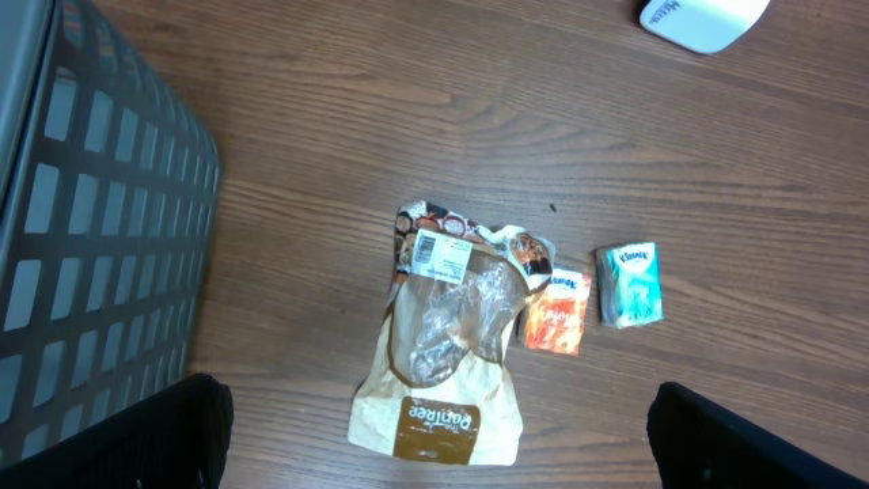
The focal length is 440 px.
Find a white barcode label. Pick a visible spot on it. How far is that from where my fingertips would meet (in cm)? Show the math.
Where the fingertips would meet: at (432, 402), depth ≈ 9.5 cm
White barcode label: at (437, 254), depth ≈ 37.8 cm
Forward = object depth - fingertip depth = 37.8 - 9.5 = 28.3 cm
Right of the fingertips ≈ 0.1 cm
Down from the fingertips ≈ -2.6 cm
Straight-line distance = √(forward² + right² + down²) = √(28.3² + 0.1² + (-2.6)²) = 28.4 cm
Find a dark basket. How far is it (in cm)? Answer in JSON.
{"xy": [82, 258], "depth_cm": 19.6}
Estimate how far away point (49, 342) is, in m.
0.183
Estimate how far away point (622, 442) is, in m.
0.423
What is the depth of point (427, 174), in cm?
40.7
